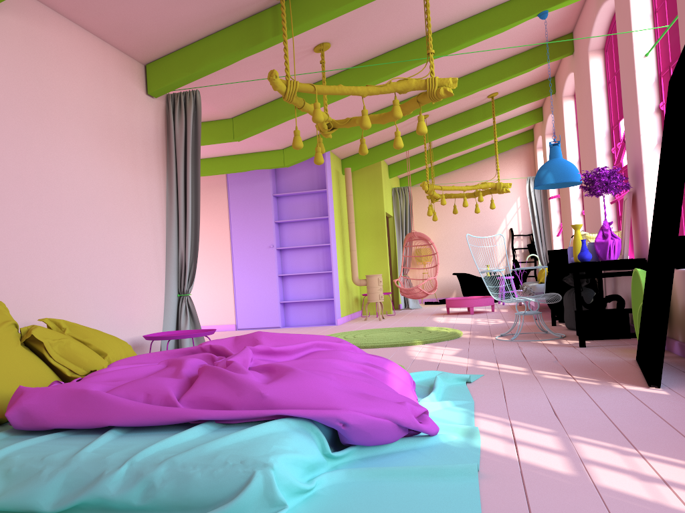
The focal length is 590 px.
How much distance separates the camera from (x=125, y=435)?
8.22ft

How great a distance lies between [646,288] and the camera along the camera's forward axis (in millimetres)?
4693

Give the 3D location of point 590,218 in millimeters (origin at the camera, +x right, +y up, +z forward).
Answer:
(3446, 630, 8248)

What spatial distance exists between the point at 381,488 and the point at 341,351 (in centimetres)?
132

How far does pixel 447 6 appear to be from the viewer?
641cm

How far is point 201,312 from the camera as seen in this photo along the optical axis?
35.0 feet

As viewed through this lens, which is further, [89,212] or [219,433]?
[89,212]

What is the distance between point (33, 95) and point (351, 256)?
7181mm

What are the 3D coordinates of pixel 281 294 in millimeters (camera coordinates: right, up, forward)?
(-1079, -557, 10453)

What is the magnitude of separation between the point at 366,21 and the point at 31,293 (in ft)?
13.7

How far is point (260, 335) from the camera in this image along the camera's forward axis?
12.7 ft

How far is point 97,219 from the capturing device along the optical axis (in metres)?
4.70

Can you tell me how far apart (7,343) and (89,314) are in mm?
1504

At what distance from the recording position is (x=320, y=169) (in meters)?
10.4

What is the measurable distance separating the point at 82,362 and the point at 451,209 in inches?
496

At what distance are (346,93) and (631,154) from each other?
3.00 m

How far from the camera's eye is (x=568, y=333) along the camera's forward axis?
6.84m

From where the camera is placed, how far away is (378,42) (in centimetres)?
674

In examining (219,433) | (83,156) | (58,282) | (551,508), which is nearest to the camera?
(551,508)

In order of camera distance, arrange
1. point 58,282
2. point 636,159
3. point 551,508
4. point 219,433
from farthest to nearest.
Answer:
point 636,159 → point 58,282 → point 219,433 → point 551,508

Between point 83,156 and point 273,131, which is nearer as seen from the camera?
point 83,156

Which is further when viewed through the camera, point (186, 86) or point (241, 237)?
point (241, 237)

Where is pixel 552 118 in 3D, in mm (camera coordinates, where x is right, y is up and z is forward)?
(4187, 2895, 11844)
